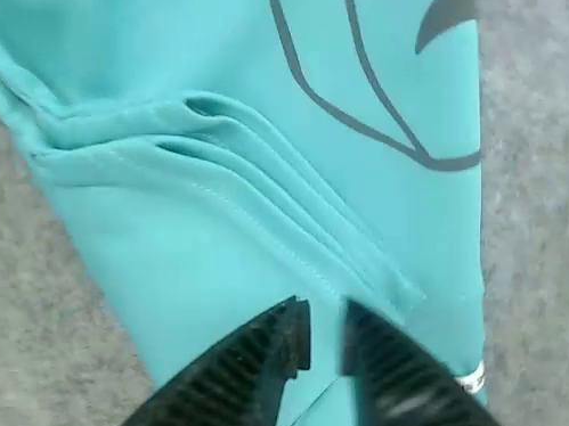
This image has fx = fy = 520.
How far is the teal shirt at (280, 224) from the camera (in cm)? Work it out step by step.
True span ≈ 13.2 cm
Edges: (65, 224), (479, 224)
Span in pixels = 479 − 65 = 414 px
Distance = focal length × true span ÷ span in pixels = 520 × 13.2 ÷ 414 = 16.6 cm
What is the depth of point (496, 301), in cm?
19.6
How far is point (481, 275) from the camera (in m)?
0.19
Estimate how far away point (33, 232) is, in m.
0.18
